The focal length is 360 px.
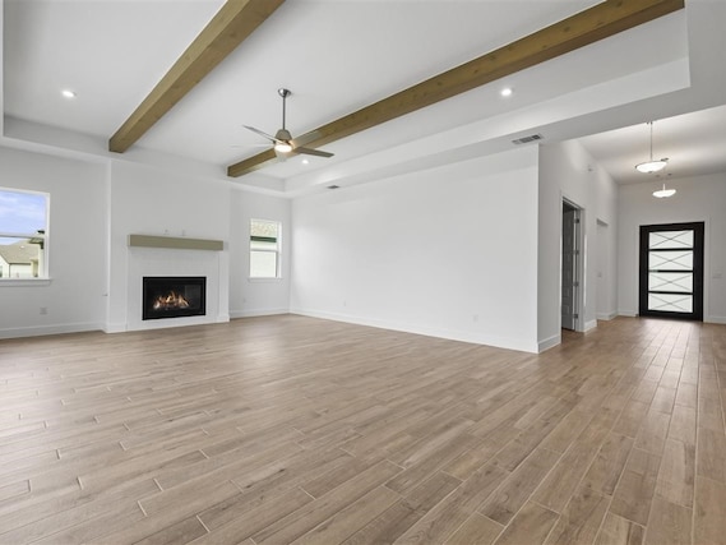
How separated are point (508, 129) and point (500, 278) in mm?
2058

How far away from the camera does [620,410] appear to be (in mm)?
2867

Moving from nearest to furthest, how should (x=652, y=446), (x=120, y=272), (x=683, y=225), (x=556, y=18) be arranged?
(x=652, y=446) → (x=556, y=18) → (x=120, y=272) → (x=683, y=225)

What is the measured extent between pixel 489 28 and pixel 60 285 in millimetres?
7165

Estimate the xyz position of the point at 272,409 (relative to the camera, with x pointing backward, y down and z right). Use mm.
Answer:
(-2870, 1088, -719)

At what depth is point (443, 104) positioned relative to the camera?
4413 millimetres

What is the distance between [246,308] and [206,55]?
5.99 metres

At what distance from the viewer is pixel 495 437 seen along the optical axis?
2400 millimetres

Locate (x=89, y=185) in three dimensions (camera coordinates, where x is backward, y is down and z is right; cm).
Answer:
(-632, -151, -476)

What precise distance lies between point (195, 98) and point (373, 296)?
14.6ft

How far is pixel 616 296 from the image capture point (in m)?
9.35

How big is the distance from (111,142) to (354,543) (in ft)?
22.3

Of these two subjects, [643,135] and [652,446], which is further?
[643,135]

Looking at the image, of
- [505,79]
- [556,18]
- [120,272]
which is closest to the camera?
[556,18]

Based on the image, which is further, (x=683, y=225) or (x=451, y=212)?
(x=683, y=225)

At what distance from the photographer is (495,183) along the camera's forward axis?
5341mm

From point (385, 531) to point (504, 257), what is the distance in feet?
14.5

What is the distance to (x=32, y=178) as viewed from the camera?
5.78 meters

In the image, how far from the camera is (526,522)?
1575mm

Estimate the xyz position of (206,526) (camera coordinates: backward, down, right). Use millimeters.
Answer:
(-1542, 1085, -669)

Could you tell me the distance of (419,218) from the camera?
6389mm

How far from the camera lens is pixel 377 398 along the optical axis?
311cm

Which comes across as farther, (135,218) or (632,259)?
(632,259)
